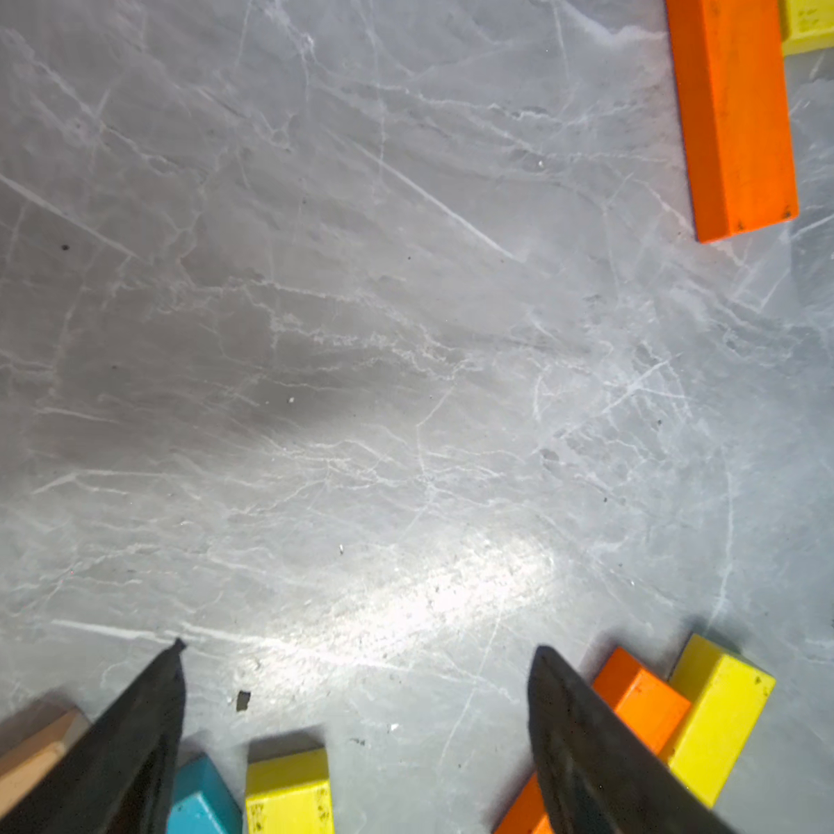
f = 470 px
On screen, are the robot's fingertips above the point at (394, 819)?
Yes

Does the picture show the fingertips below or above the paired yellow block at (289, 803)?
Above

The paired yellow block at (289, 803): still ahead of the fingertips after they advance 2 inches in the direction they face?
No

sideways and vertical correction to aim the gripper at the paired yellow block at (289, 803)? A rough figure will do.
Left 1 inch, then down 4 inches

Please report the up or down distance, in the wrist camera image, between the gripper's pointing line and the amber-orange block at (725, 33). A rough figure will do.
Up 5 inches

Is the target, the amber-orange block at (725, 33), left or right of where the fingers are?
Right

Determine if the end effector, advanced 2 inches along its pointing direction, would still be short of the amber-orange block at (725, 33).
Yes

